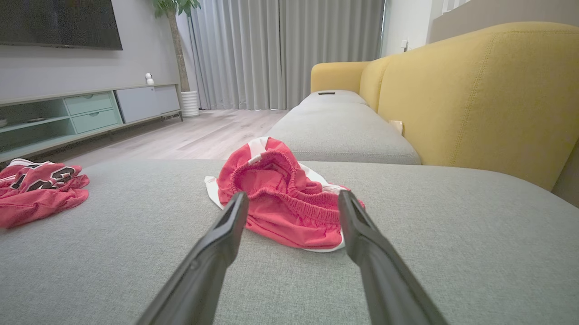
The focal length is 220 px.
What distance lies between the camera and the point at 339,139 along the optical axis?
746mm

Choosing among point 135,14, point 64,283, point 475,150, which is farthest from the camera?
point 135,14

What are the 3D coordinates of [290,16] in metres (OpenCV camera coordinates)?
(0.011, -2.495, 3.314)

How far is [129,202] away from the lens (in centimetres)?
35.4

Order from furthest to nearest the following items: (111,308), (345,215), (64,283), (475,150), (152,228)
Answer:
(475,150) > (152,228) > (64,283) > (111,308) > (345,215)

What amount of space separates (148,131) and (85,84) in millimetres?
700

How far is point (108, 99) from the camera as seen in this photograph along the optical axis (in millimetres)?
2027

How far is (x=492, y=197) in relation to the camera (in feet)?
1.14

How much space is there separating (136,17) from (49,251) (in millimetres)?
3542

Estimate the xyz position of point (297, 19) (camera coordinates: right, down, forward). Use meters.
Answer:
(0.120, -2.440, 3.318)

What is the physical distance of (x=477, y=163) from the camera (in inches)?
22.39

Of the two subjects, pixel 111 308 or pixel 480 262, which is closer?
pixel 111 308

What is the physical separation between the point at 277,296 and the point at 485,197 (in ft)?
1.18

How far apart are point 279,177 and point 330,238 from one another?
0.347ft

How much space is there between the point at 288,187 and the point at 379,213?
0.430 ft

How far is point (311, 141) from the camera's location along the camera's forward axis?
0.74m

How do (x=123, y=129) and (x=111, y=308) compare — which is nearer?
(x=111, y=308)

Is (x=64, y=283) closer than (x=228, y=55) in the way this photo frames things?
Yes

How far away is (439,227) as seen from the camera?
27.7cm

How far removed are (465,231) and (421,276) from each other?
108mm

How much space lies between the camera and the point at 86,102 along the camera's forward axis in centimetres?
184.0

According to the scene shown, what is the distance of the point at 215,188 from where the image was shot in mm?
380

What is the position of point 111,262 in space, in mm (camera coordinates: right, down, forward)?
(-204, 94, 248)
